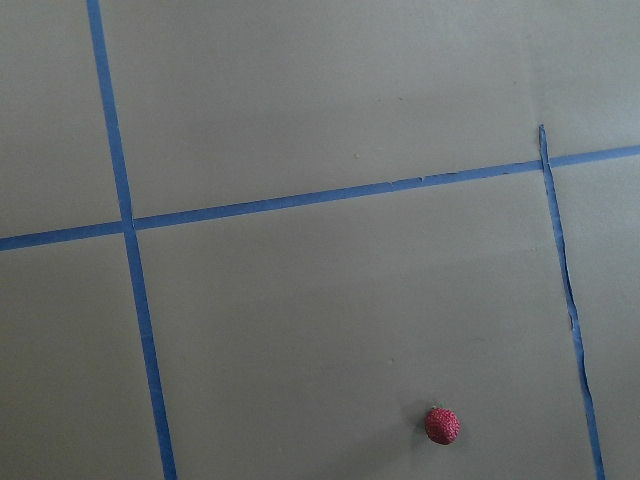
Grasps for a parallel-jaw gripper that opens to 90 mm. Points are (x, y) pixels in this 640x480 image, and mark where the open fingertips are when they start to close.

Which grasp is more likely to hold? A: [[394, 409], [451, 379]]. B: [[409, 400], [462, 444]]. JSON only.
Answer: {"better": "B", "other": "misses"}

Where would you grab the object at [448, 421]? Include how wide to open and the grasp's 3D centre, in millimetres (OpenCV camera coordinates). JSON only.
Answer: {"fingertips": [[425, 450], [446, 394]], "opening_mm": 53, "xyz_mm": [106, 164, 424]}

